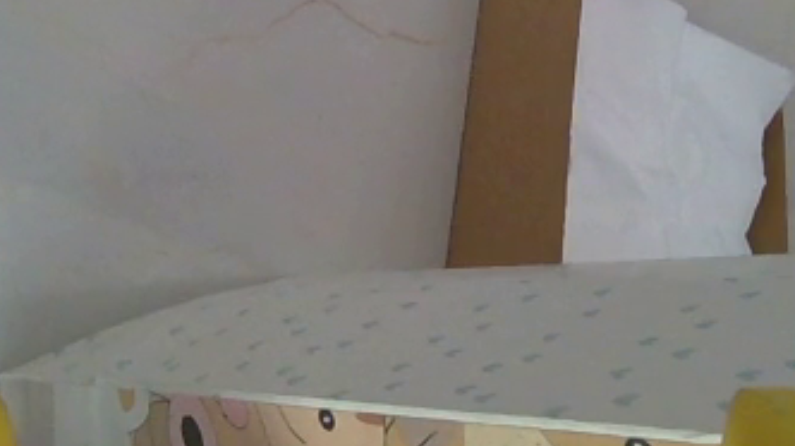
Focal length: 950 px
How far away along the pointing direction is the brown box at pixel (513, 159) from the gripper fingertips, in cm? 26.8 centimeters.
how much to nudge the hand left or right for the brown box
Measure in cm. Right by 6.2 centimeters.
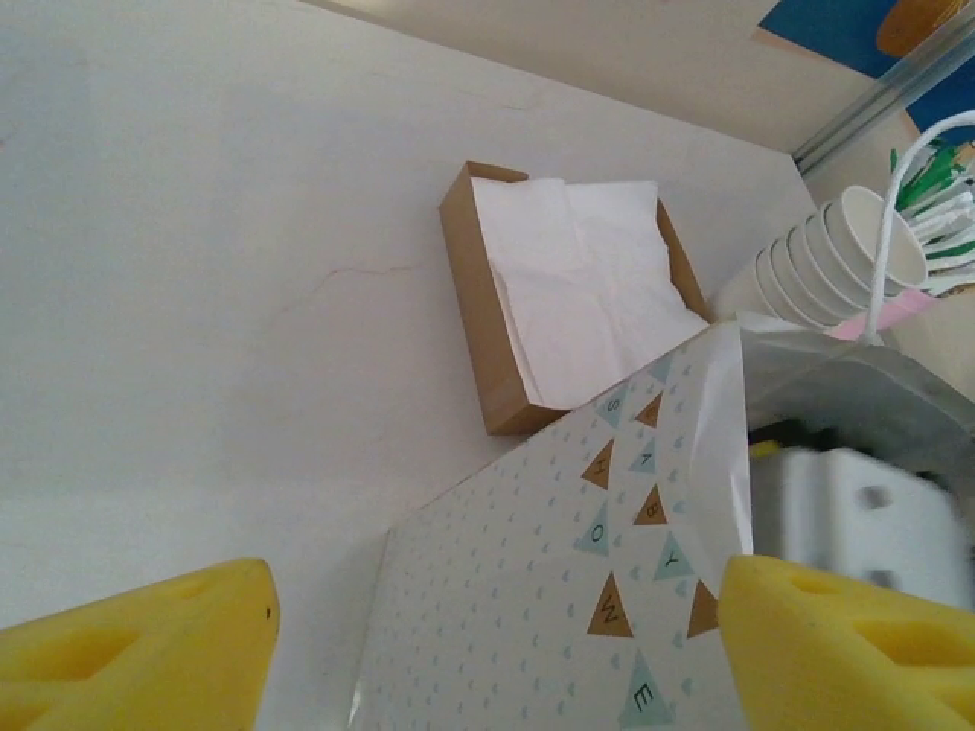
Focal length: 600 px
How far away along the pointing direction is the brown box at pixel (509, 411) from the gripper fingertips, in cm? 28.1 centimeters.
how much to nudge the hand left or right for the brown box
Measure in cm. Right by 1.0 centimeters.
